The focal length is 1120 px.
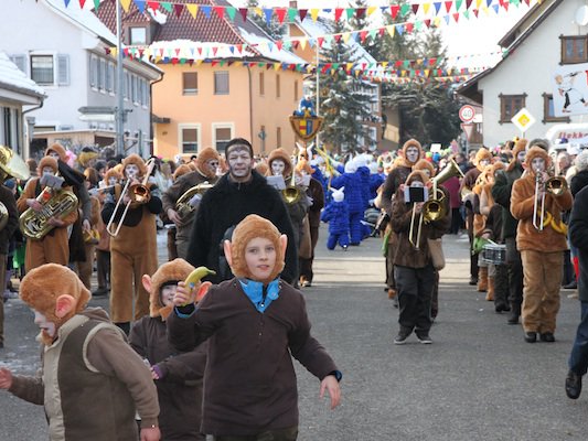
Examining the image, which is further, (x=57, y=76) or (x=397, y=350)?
(x=57, y=76)

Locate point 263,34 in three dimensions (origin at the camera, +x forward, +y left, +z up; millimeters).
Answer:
(70565, 1950, 11733)

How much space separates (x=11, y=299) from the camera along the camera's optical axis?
1413 centimetres

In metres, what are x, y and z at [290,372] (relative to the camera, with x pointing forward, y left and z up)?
(4.82, 0.01, -0.65)

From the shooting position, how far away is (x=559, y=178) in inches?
411

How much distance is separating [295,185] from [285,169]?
43 centimetres

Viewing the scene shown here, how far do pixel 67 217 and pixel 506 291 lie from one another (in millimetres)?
4942

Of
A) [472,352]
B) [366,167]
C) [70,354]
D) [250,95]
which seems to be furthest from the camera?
[250,95]

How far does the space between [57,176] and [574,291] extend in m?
7.11

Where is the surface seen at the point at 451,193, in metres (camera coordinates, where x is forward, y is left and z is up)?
(22.70, -3.20, 0.55)

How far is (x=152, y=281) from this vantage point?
18.8 feet

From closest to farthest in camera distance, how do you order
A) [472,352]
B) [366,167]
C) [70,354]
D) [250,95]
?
[70,354] < [472,352] < [366,167] < [250,95]

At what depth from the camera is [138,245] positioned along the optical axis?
10588mm

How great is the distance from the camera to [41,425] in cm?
744

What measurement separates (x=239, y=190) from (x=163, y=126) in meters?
57.7

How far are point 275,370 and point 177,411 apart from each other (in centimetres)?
105

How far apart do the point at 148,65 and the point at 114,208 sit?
42422 mm

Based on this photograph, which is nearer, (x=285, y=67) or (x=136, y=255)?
(x=136, y=255)

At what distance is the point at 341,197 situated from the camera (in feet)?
72.8

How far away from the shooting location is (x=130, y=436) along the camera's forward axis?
467 cm

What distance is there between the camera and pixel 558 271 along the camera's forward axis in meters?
10.5

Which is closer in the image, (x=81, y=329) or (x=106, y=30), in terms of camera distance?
(x=81, y=329)

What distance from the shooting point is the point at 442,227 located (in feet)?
35.0
